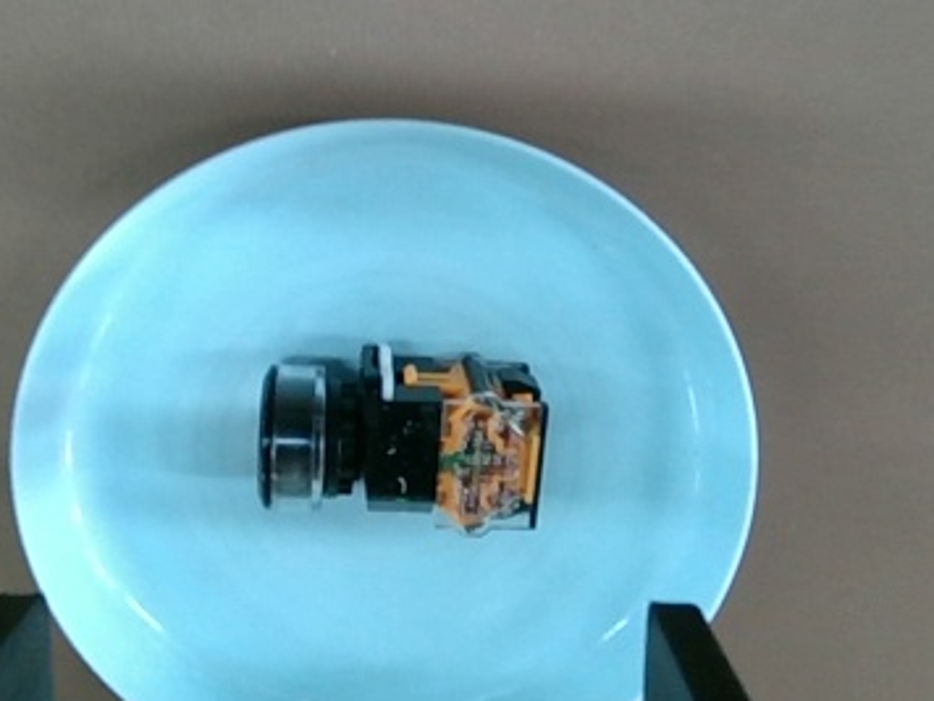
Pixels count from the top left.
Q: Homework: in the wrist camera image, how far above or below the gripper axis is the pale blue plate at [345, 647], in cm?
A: Down: 6.3 cm.
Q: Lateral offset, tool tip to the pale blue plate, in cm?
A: Left: 1.0 cm.
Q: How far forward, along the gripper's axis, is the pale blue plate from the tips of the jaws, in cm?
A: 11.2 cm.
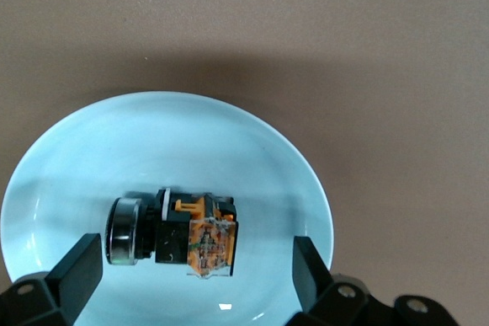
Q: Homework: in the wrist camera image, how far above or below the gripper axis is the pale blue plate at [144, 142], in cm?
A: Up: 4.8 cm.
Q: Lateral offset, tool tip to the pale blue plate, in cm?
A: Left: 3.2 cm.
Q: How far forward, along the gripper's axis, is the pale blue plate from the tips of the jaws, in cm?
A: 2.2 cm.
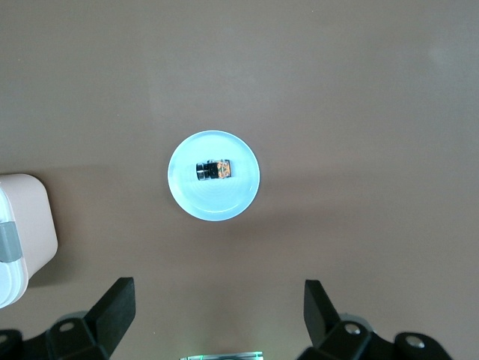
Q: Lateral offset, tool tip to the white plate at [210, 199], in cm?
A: Left: 4.9 cm.
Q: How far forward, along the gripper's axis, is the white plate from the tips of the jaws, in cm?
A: 44.6 cm.
